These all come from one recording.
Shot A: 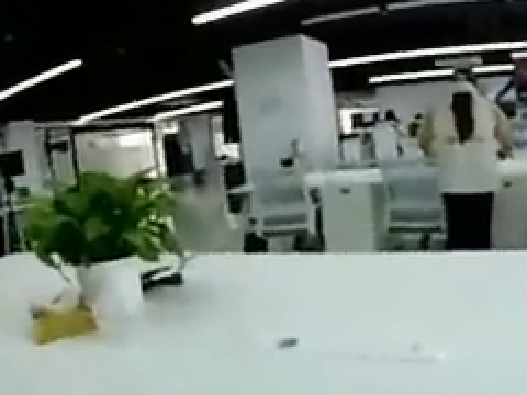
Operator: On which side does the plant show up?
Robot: left
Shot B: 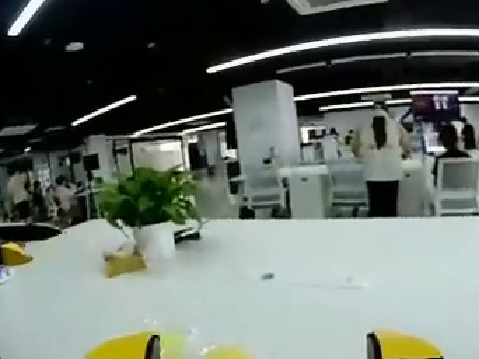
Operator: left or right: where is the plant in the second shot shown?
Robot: left
